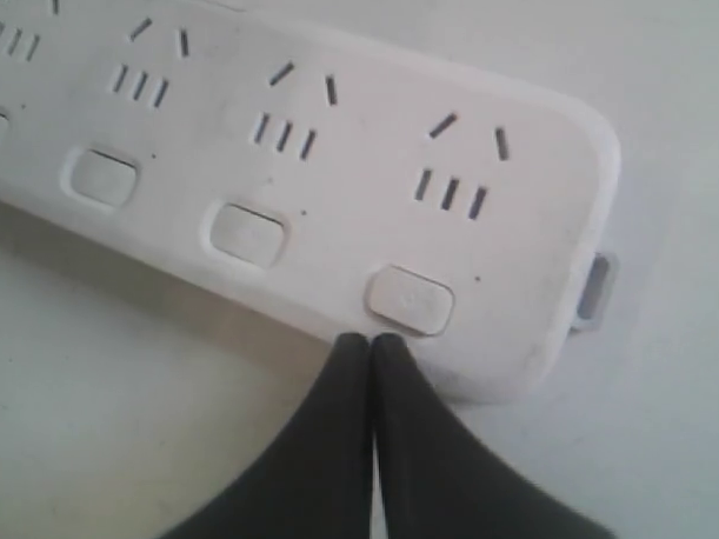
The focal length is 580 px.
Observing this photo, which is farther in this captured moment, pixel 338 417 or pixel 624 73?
pixel 624 73

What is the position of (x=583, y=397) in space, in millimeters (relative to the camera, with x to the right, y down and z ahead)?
(54, 31, 141)

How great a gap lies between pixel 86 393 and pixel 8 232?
58 millimetres

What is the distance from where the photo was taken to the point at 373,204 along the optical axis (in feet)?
0.413

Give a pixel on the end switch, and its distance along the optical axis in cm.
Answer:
[410,298], 12.0 cm

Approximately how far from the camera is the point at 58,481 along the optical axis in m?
0.165

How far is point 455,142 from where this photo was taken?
4.95 inches

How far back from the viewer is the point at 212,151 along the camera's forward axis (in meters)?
0.135

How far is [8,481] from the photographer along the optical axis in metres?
0.168

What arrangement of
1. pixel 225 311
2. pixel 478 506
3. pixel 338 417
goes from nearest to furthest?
pixel 478 506, pixel 338 417, pixel 225 311

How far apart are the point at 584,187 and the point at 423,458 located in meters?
0.070

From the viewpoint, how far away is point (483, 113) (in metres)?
0.126

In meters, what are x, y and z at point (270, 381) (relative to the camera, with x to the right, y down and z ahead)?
(-0.024, 0.030, 0.157)

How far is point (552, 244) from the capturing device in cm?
11.8

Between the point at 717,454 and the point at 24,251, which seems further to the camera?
the point at 24,251

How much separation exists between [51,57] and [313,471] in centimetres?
13.0

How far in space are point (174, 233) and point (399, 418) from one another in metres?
0.072

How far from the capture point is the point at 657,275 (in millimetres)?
143
